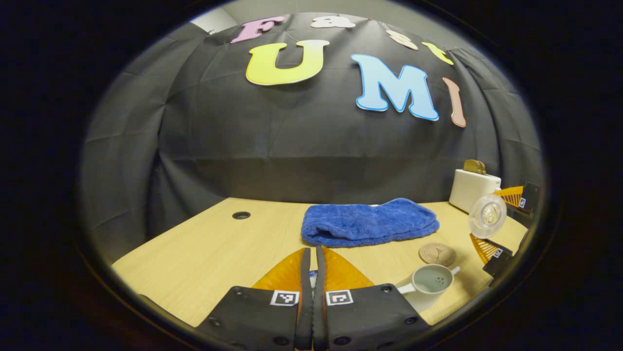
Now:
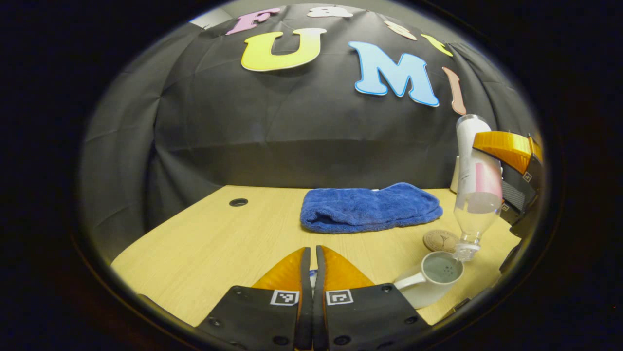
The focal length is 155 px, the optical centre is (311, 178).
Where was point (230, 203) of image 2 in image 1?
[233, 215]
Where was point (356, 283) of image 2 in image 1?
on the gripper
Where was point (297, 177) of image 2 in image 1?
[298, 192]
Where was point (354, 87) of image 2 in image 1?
[355, 104]
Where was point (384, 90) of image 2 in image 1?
[384, 106]
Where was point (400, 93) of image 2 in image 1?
[400, 109]
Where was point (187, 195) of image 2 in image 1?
[190, 205]
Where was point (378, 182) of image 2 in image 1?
[378, 197]
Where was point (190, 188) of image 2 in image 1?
[193, 199]
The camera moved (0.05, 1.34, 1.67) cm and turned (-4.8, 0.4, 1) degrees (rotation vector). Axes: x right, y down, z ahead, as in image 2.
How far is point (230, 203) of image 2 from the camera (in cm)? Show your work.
Match in image 1: (233, 215)
Lens distortion: too large to triangulate
Estimated depth ≈ 41.9 cm
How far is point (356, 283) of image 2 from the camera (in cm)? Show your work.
Match in image 1: it moves with the camera, so can't triangulate
Estimated depth ≈ 6.6 cm
